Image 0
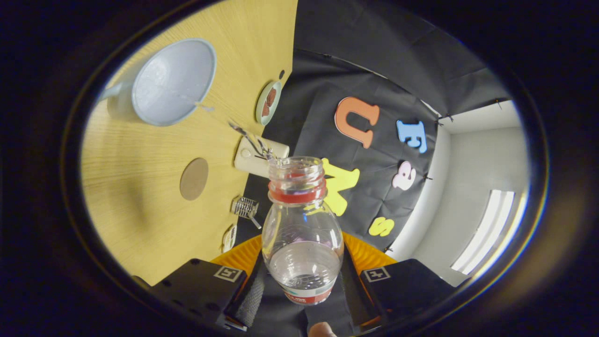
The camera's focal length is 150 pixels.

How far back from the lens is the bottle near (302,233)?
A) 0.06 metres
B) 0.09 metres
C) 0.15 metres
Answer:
B
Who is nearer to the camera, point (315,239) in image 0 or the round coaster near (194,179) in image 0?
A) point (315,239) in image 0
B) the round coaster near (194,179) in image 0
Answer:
A
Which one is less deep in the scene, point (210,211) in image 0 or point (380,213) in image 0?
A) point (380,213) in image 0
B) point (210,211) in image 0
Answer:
B
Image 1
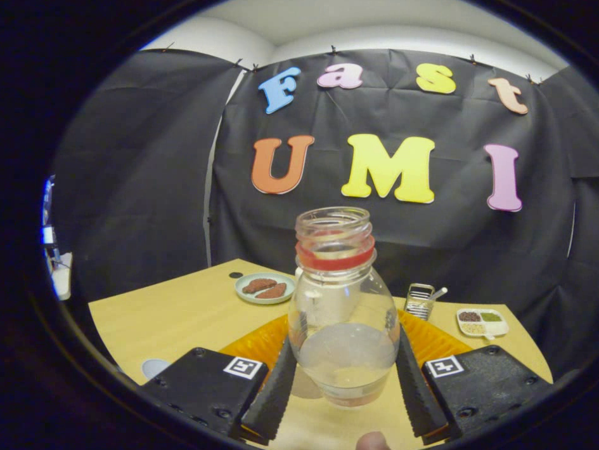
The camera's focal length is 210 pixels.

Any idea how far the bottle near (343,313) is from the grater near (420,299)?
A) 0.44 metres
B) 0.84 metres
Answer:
A
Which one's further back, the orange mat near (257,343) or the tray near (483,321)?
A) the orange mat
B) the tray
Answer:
B
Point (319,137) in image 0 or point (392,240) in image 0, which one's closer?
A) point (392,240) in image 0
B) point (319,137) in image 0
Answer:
B
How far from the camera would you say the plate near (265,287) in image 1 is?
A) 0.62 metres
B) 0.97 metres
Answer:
A
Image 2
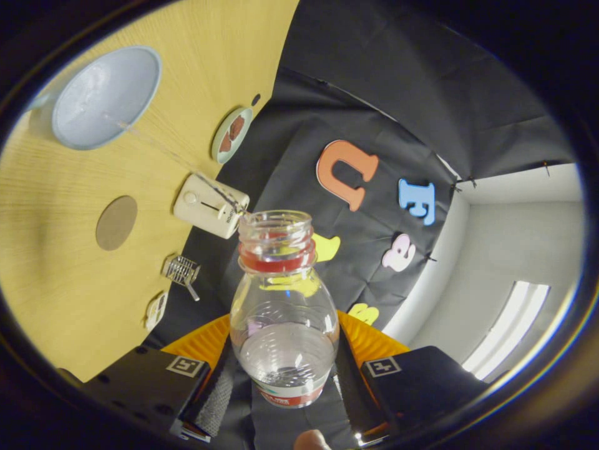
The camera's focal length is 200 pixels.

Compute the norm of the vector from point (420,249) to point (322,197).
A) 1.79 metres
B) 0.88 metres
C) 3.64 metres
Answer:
B
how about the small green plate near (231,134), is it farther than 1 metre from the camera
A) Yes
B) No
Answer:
B
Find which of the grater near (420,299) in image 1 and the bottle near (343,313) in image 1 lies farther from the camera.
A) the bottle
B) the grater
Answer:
B
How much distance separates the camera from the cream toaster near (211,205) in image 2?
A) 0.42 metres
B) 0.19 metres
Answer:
A
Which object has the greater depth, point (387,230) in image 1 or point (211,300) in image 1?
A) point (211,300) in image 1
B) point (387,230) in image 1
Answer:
B
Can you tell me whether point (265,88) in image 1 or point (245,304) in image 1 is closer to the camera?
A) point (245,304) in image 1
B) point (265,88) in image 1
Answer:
A
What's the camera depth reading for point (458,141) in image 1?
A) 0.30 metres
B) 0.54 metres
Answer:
B
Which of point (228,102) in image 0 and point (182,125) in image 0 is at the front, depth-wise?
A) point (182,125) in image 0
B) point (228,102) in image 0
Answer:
A
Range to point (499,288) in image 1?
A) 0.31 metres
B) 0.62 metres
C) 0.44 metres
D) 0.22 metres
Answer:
C
